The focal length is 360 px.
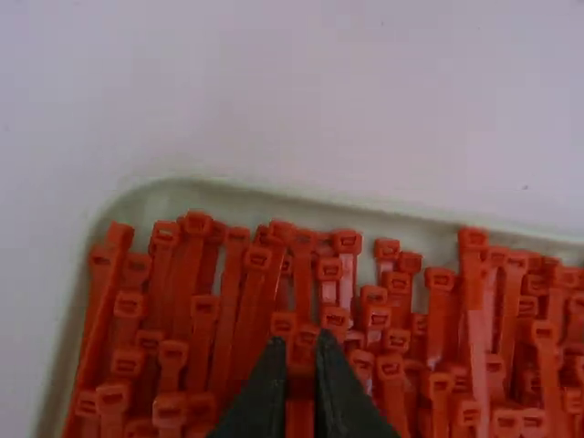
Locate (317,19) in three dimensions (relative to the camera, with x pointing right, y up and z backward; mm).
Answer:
(8, 92, -160)

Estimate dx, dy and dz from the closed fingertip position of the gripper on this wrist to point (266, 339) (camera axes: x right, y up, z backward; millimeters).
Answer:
(-12, -6, -28)

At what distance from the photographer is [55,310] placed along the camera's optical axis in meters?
0.122

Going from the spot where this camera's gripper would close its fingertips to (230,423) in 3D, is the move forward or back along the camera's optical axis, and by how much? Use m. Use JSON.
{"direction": "back", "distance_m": 0.040}

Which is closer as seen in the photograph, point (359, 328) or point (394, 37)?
point (359, 328)

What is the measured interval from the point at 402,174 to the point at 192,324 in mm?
101

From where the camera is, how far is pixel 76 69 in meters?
0.142

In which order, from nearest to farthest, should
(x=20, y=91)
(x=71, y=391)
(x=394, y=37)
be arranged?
(x=71, y=391) < (x=20, y=91) < (x=394, y=37)

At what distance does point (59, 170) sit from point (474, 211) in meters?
0.167

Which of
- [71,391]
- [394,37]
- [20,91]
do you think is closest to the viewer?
[71,391]

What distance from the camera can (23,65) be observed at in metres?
0.140

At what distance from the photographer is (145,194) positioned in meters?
0.129

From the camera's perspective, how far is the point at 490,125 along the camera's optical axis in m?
0.161

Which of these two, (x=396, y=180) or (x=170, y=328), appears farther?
(x=396, y=180)

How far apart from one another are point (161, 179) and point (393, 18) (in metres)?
0.129

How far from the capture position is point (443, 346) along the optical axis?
0.126 meters

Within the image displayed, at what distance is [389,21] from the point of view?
0.165 metres

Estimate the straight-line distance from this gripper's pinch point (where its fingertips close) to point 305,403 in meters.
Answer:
0.029

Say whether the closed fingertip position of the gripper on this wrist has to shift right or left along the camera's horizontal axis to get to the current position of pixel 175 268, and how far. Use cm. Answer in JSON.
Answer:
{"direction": "left", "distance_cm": 4.4}

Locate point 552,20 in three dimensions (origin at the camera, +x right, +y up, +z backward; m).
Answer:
(0.127, 0.101, -0.177)

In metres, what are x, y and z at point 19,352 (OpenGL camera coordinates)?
(-0.094, -0.044, -0.119)

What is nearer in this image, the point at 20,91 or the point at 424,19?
the point at 20,91

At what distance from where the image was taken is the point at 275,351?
81 millimetres

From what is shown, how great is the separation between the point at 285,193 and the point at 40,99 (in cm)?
10.3

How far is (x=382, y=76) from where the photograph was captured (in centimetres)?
15.9

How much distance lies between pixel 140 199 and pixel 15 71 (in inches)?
2.94

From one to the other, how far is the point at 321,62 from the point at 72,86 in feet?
0.337
